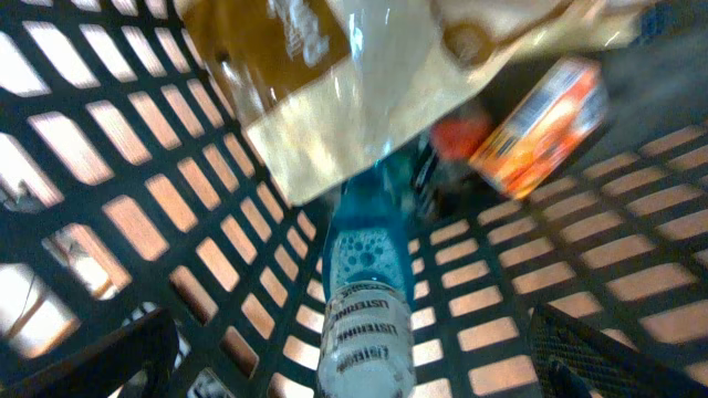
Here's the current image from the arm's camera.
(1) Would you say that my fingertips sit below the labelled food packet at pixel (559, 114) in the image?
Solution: yes
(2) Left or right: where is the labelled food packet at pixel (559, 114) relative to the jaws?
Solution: right
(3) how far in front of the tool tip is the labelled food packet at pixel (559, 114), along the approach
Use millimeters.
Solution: 141 millimetres
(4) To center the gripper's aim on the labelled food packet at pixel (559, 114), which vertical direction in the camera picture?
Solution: up
